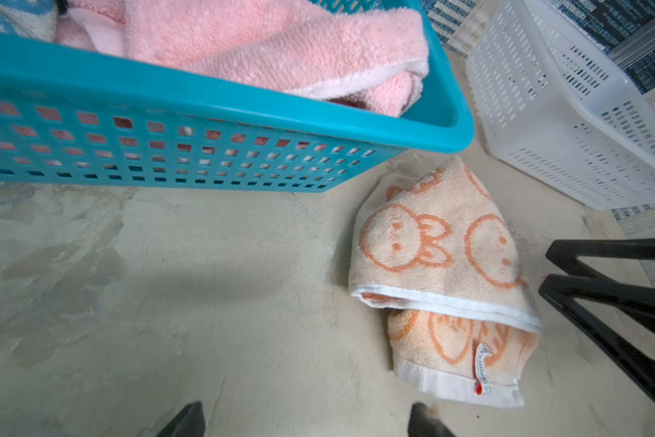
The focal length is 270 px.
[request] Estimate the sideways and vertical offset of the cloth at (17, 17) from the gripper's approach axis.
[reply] left 5.6 inches and up 4.6 inches
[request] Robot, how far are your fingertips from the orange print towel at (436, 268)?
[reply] approx. 5.3 inches
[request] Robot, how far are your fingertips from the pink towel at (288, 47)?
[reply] approx. 5.1 inches
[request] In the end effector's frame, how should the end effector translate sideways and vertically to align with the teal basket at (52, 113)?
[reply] left 3.3 inches and up 3.2 inches
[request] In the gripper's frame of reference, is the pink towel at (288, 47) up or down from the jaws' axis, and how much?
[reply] up 4.0 inches
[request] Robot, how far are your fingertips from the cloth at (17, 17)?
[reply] approx. 8.4 inches
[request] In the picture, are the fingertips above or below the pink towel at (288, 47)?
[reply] below
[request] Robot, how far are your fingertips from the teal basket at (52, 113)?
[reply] approx. 4.8 inches
